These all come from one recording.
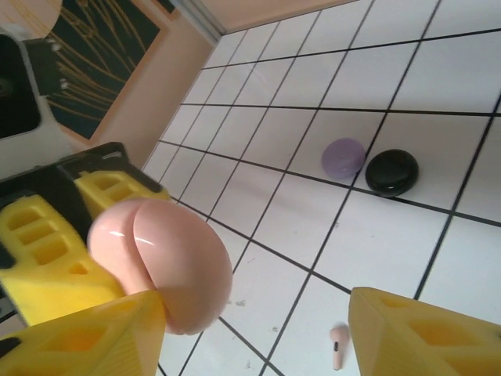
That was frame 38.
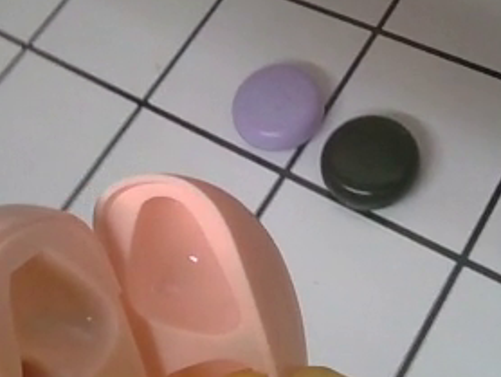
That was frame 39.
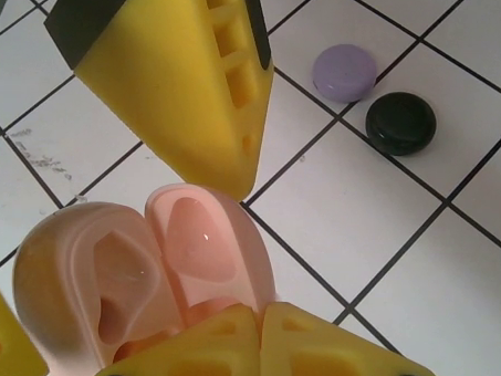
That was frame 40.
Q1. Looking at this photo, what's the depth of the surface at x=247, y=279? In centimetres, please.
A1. It's about 8.5 cm away.

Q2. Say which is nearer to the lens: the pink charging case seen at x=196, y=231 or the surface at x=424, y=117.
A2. Should be the pink charging case seen at x=196, y=231.

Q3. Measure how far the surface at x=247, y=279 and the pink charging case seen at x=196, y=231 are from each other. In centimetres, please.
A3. ~1.4 cm

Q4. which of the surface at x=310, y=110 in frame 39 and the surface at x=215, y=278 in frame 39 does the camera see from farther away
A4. I'd go with the surface at x=310, y=110 in frame 39.

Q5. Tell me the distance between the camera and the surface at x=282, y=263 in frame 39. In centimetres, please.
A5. Close to 9.0 cm.

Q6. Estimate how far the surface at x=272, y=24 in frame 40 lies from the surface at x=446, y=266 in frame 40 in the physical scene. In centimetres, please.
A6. approx 24.1 cm

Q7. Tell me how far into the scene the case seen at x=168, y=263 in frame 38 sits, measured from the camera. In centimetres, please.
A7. It's 8.7 cm away.

